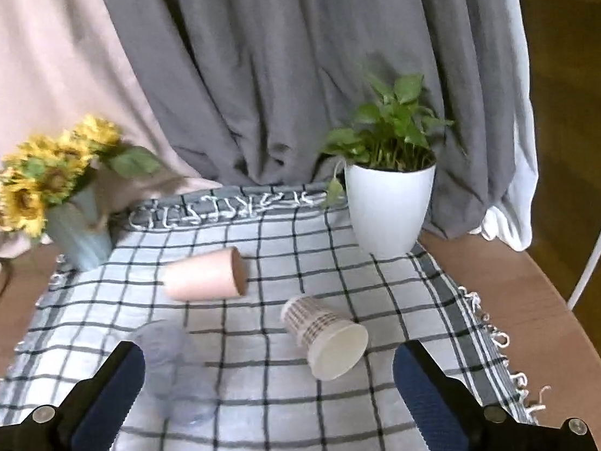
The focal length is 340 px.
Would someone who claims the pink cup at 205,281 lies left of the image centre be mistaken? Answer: No
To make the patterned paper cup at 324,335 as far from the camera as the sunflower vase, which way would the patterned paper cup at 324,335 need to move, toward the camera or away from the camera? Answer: Away from the camera
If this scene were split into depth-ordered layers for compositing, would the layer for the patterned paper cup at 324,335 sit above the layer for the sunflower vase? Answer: Yes
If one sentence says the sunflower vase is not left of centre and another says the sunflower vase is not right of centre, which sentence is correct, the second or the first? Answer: The second
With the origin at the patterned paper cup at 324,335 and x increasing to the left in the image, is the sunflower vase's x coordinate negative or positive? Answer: Positive
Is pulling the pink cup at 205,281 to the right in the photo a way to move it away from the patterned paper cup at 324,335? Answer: No
